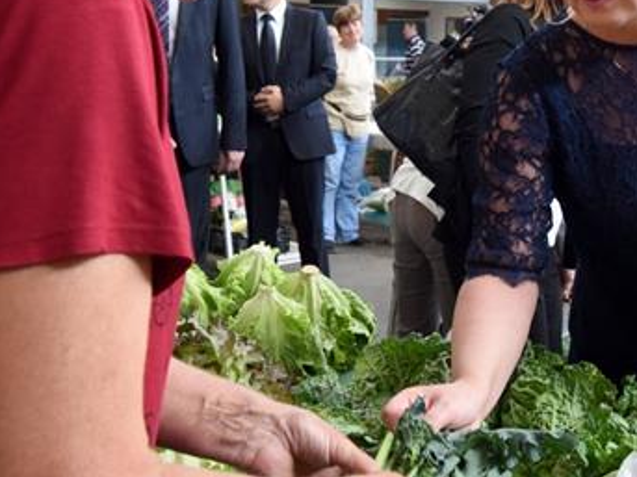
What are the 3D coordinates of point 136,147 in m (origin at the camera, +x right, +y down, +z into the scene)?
(-0.13, -0.07, 0.81)

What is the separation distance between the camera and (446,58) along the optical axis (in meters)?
3.29

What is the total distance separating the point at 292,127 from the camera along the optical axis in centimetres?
608

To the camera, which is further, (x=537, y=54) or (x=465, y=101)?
(x=465, y=101)

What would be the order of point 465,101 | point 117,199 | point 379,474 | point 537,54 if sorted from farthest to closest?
point 465,101 > point 537,54 > point 379,474 > point 117,199

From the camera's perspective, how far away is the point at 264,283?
9.26 feet

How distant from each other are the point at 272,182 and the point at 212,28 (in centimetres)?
140

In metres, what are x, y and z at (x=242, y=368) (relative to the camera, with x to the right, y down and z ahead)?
(-0.17, 0.29, 2.53)

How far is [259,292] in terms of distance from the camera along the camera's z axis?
269 centimetres

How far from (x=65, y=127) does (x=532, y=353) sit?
140 centimetres

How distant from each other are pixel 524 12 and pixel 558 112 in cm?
142

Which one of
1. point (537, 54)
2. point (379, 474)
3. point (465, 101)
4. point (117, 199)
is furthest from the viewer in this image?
point (465, 101)

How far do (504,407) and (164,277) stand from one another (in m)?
1.12

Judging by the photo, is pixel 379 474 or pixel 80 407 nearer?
pixel 80 407

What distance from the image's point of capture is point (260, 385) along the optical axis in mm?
2468

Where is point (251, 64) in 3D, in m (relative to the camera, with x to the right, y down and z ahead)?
(-0.38, -1.01, 6.23)

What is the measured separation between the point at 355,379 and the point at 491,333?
421 mm

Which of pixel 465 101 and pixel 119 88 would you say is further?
pixel 465 101

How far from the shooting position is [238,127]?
546cm

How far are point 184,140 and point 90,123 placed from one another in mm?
4033

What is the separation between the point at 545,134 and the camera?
197 centimetres

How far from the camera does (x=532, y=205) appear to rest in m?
1.96

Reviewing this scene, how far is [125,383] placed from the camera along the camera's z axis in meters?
0.82
